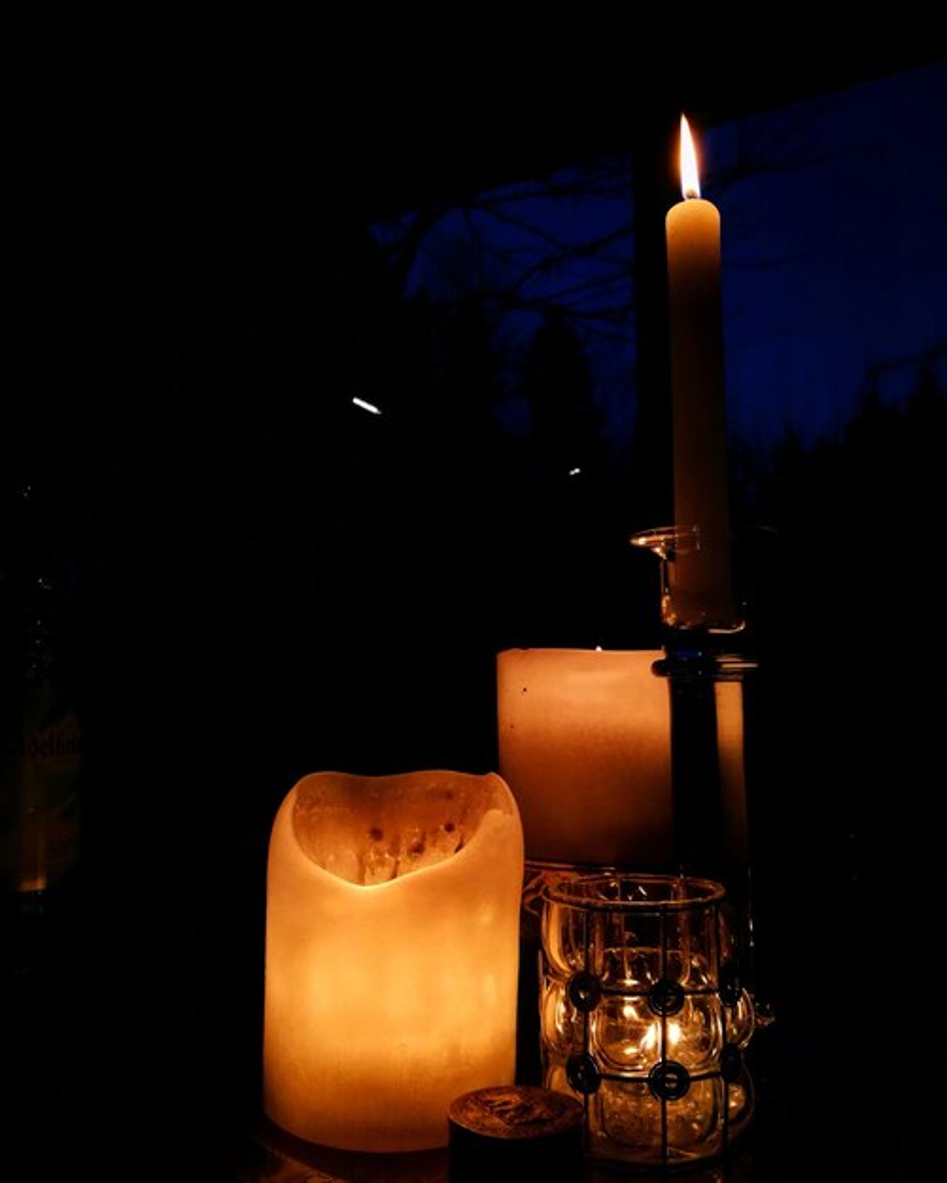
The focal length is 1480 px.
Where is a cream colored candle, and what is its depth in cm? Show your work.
Location: (696, 401)
Opposite edges: (685, 121), (704, 624)
Apparent size = √((704 − 685)² + (624 − 121)²) = 503 px
True size ≈ 17.9 cm
Depth = focal length × true size / apparent size = 1480 × 17.9 / 503 = 52.7 cm
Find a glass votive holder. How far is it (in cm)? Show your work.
Location: (647, 1015)
Opposite edges: (617, 875), (677, 1166)
Apparent size = √((677 − 617)² + (1166 − 875)²) = 297 px
True size ≈ 10.2 cm
Depth = focal length × true size / apparent size = 1480 × 10.2 / 297 = 50.8 cm
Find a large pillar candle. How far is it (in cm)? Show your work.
Location: (388, 955)
Opposite edges: (361, 1148), (414, 773)
Apparent size = √((414 − 361)² + (1148 − 773)²) = 379 px
True size ≈ 12.7 cm
Depth = focal length × true size / apparent size = 1480 × 12.7 / 379 = 49.6 cm
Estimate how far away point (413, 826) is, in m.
0.58
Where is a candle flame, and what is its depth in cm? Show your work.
Location: (688, 163)
Opposite edges: (685, 116), (692, 195)
Apparent size = √((692 − 685)² + (195 − 116)²) = 79 px
True size ≈ 3.1 cm
Depth = focal length × true size / apparent size = 1480 × 3.1 / 79 = 58.1 cm
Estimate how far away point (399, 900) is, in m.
0.49
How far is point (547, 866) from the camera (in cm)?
60.0
